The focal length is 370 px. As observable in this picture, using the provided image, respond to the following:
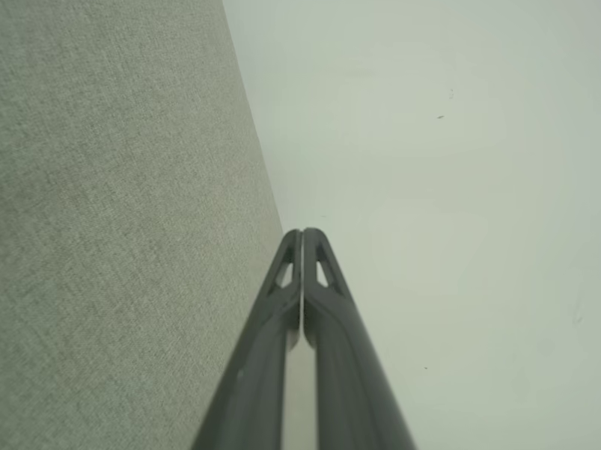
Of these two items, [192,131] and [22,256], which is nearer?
[22,256]

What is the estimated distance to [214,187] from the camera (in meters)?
0.295

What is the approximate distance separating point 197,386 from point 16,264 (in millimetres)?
140

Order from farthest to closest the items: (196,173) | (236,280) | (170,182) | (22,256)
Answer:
(236,280), (196,173), (170,182), (22,256)

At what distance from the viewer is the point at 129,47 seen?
0.685 feet

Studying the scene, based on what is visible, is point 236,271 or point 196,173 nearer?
point 196,173

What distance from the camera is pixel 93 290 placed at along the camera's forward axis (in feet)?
0.537

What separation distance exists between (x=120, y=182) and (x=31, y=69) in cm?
6.2

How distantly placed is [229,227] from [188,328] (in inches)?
4.13

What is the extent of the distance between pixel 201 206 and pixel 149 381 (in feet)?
0.409

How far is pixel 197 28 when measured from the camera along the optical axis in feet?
1.042

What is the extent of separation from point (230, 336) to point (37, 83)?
0.208m

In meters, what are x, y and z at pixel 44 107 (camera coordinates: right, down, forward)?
(-0.108, -0.050, 0.150)

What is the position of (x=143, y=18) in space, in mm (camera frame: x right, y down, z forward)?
(-100, -133, 228)

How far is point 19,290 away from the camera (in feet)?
0.434

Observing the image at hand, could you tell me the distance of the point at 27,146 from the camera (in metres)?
0.140

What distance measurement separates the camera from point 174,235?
228 mm

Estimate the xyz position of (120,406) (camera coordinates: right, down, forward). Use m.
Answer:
(-0.087, 0.088, 0.170)

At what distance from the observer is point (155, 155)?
0.220 metres

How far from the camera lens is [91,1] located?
0.183m

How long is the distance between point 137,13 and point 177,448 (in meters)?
0.265

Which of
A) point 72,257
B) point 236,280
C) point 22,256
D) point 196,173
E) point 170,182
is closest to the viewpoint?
point 22,256

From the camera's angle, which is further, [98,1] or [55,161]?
[98,1]
